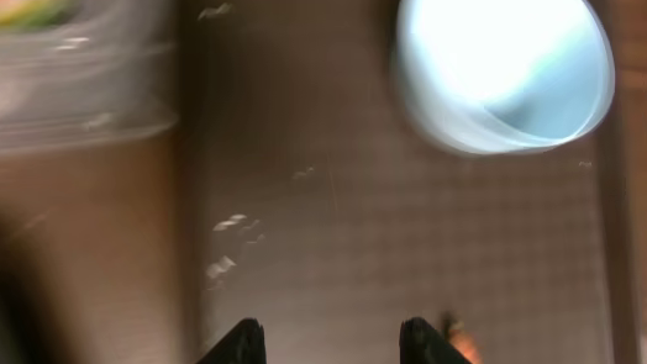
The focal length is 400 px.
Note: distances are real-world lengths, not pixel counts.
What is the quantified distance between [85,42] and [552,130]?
0.254m

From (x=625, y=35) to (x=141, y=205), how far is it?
0.372 m

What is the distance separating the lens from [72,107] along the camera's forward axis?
0.195 m

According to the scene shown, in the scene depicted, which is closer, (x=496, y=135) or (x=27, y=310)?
(x=27, y=310)

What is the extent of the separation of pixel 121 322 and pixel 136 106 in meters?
0.108

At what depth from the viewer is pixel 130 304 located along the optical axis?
0.197 m

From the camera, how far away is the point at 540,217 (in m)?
0.273

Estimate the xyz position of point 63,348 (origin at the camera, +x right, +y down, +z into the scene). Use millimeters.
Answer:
(-123, 79, 186)

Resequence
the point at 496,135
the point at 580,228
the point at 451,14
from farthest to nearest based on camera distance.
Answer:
the point at 580,228 → the point at 451,14 → the point at 496,135

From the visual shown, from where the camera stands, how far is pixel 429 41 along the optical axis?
0.242 meters

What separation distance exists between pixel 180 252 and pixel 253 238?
38mm

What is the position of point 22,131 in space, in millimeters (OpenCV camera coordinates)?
(-142, -24, 190)

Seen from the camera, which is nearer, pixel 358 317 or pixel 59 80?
pixel 59 80

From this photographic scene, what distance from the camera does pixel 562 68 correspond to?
0.240 m

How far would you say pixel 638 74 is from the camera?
31.6 centimetres

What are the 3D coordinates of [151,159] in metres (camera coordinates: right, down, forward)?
(-0.088, -0.011, 0.206)

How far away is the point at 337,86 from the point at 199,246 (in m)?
0.119

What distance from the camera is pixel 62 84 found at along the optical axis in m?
0.196

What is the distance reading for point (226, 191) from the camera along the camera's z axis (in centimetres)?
21.4

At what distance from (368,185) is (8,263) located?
0.184 meters

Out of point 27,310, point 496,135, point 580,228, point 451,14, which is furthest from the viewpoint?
point 580,228

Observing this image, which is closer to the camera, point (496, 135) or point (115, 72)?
point (115, 72)

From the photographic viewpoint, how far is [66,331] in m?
0.188
